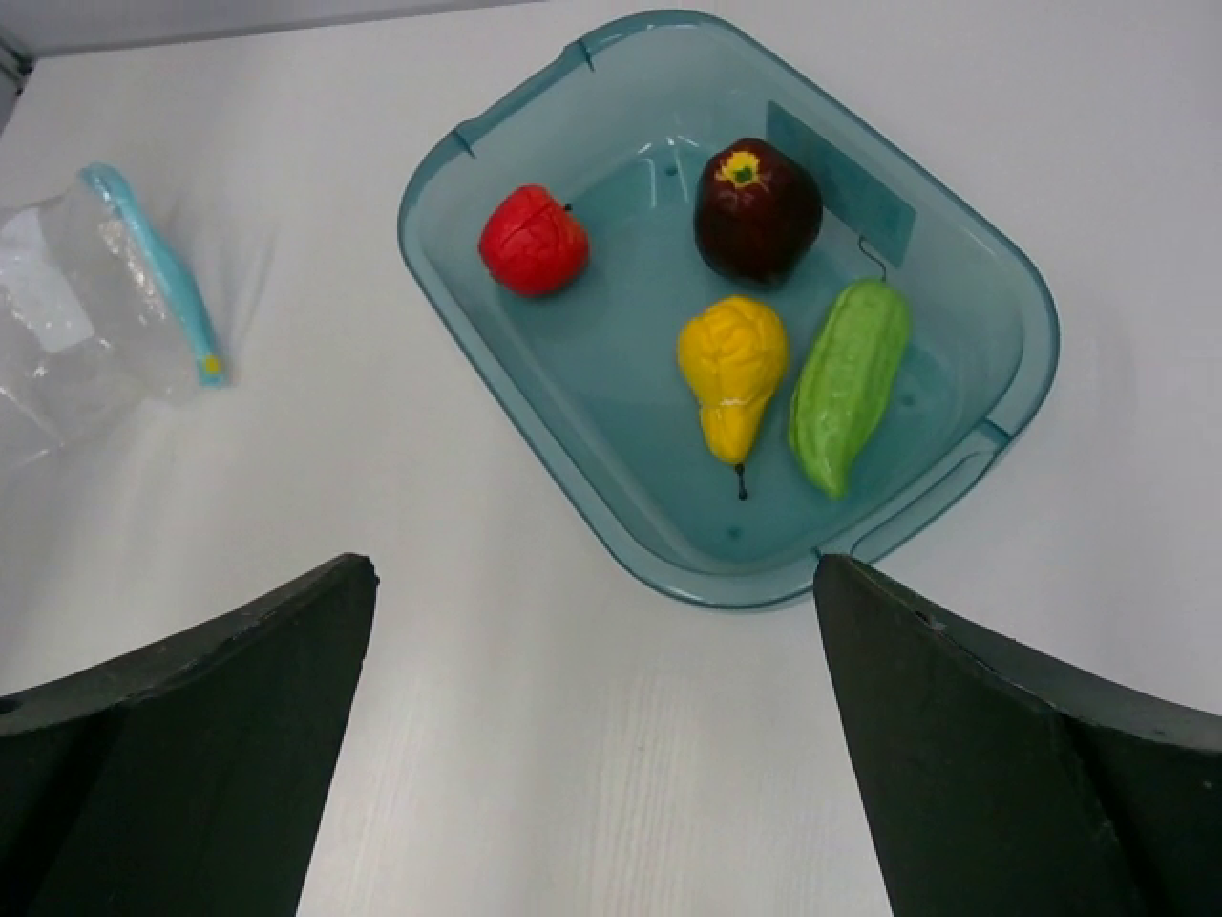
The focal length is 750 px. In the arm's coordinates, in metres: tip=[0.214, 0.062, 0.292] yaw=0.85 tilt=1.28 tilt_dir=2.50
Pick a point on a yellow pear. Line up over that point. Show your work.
Yellow pear: at (730, 365)
Going straight down, the gripper lands at: (716, 699)
Offset right in the picture ≈ 0.020 m
Offset up in the picture ≈ 0.168 m
Picture right, in the arm's axes = (cos(yaw), sin(yaw)) = (cos(0.85), sin(0.85)) = (0.660, 0.751)
Picture up, in the arm's axes = (-sin(yaw), cos(yaw)) = (-0.751, 0.660)
Move = offset right × picture right + offset up × picture up = 0.020 × (0.660, 0.751) + 0.168 × (-0.751, 0.660) = (-0.113, 0.126) m
New position = tip + move = (0.214, 0.062) + (-0.113, 0.126) = (0.101, 0.188) m
Length of the move = √((-0.113)² + 0.126²) = 0.169 m
Already lined up (within 0.02 m)? 0.169 ≥ 0.02, so no
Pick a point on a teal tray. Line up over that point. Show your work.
Teal tray: at (602, 392)
Going straight down, the gripper lands at: (716, 699)
Offset right in the picture ≈ -0.064 m
Offset up in the picture ≈ 0.190 m
Picture right, in the arm's axes = (cos(yaw), sin(yaw)) = (cos(0.85), sin(0.85)) = (0.660, 0.751)
Picture up, in the arm's axes = (-sin(yaw), cos(yaw)) = (-0.751, 0.660)
Move = offset right × picture right + offset up × picture up = -0.064 × (0.660, 0.751) + 0.190 × (-0.751, 0.660) = (-0.185, 0.077) m
New position = tip + move = (0.214, 0.062) + (-0.185, 0.077) = (0.029, 0.139) m
Length of the move = √((-0.185)² + 0.077²) = 0.200 m
Already lined up (within 0.02 m)? 0.200 ≥ 0.02, so no
